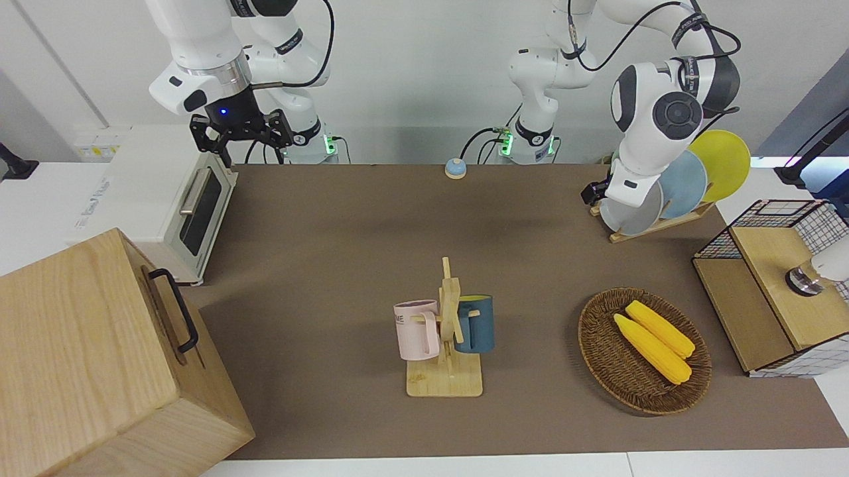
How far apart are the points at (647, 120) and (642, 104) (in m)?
0.04
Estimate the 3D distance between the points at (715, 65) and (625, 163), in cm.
19.1
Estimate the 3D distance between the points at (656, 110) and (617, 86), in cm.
12.1
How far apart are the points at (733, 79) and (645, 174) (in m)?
0.18
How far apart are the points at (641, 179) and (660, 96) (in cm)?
16.2
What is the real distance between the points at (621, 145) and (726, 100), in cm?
16.1
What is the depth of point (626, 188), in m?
0.73
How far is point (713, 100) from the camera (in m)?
0.65
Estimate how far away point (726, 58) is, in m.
0.64
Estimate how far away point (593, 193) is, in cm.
83.5
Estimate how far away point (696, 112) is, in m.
0.59
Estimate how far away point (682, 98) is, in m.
0.60
